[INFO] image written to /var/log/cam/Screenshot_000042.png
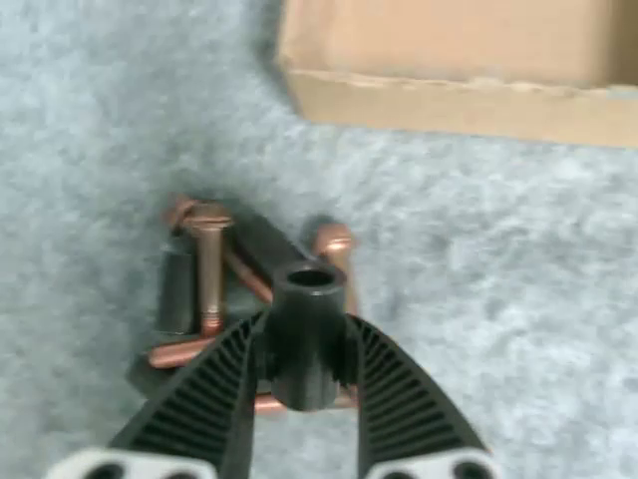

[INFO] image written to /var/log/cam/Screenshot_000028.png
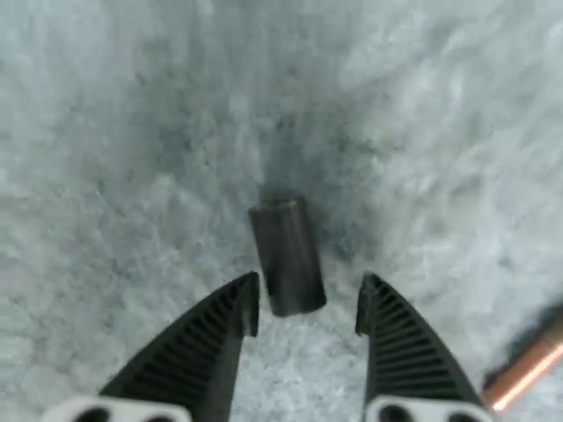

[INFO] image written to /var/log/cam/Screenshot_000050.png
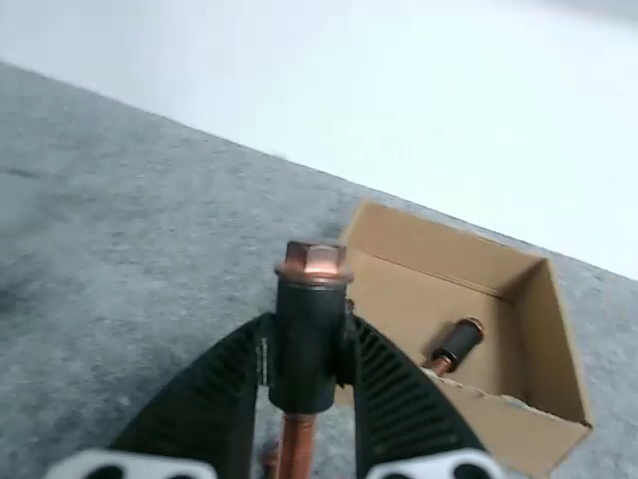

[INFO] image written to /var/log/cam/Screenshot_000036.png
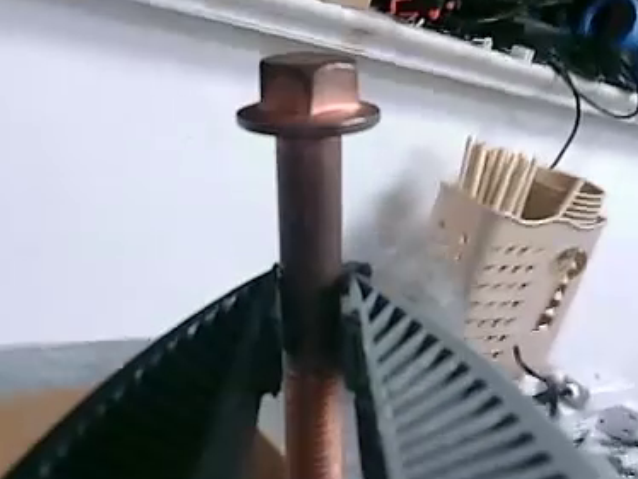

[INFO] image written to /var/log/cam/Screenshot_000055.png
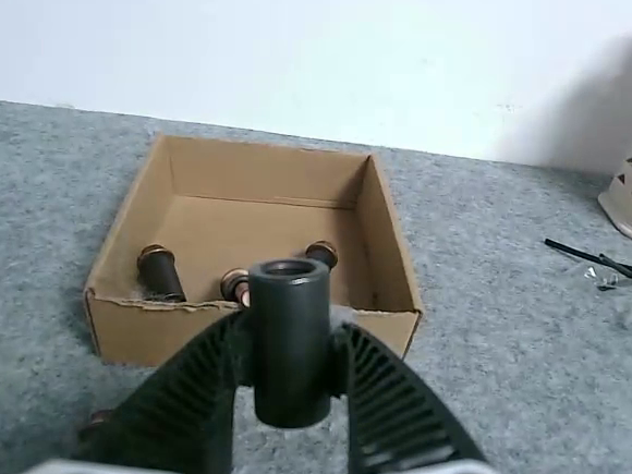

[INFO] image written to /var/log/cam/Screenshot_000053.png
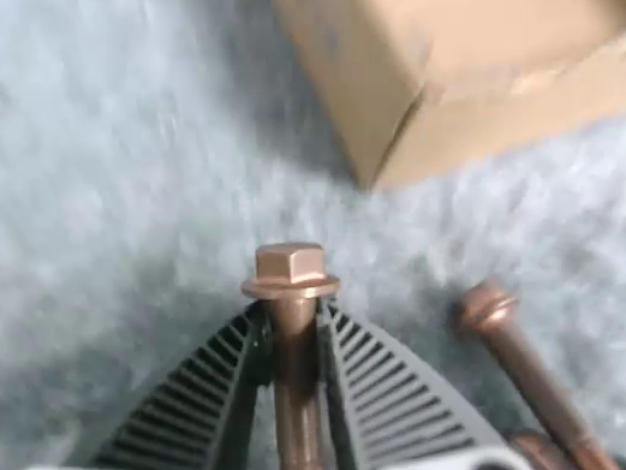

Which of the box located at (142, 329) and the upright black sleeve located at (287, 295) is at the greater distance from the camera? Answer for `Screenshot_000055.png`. box
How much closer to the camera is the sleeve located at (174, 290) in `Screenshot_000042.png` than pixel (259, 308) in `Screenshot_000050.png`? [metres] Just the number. 0.113
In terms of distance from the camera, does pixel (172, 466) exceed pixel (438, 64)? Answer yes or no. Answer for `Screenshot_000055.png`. no
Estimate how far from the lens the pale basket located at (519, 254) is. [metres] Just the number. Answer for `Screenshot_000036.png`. 0.670
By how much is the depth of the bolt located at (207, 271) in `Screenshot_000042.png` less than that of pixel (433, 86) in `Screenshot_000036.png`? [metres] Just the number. 0.493
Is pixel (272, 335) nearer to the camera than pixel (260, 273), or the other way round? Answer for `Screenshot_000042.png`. pixel (272, 335)
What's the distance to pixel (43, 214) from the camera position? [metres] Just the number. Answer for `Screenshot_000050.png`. 0.334
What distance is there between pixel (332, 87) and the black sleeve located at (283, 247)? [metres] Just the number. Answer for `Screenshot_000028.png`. 0.057
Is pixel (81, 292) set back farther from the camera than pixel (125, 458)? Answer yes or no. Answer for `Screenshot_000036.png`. yes
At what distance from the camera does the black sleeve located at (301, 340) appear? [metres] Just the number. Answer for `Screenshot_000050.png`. 0.116
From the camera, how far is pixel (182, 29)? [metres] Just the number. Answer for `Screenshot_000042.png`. 0.226
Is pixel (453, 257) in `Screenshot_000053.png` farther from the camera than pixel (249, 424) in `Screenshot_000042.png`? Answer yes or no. yes
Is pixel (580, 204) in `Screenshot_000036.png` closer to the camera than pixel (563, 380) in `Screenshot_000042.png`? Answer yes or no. no
